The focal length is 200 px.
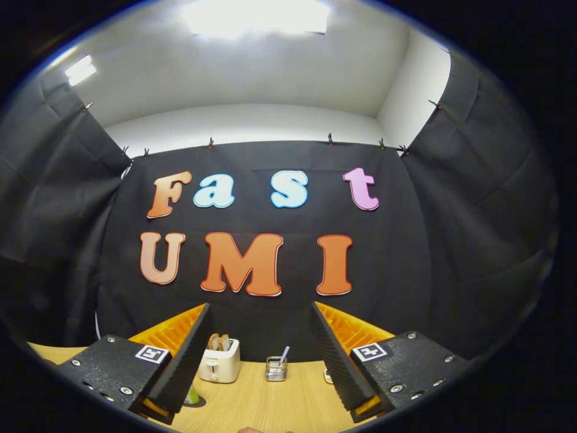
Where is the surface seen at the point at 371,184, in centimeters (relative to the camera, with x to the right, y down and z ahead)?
(44.8, -19.8, 98.5)

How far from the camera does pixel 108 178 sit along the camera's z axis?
3.164 feet

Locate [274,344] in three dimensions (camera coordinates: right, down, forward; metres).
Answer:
(-0.035, 0.573, 0.620)

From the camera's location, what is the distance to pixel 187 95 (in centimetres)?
170.7

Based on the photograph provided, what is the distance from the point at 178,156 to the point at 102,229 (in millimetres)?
787

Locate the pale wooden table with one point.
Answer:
(286,403)

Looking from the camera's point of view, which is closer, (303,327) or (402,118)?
(303,327)

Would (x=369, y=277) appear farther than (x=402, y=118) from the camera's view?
No

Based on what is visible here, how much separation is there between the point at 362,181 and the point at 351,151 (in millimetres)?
271

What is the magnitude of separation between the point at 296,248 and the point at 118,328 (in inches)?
44.37

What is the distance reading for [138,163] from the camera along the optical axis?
116.4cm

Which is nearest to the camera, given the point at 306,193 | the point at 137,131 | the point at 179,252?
the point at 179,252

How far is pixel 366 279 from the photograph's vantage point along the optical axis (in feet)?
2.433

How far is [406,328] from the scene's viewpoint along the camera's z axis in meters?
0.621

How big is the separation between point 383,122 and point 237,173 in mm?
2083

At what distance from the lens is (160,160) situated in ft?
3.804

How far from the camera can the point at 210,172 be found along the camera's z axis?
105.3 cm

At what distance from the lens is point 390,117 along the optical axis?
1828 mm
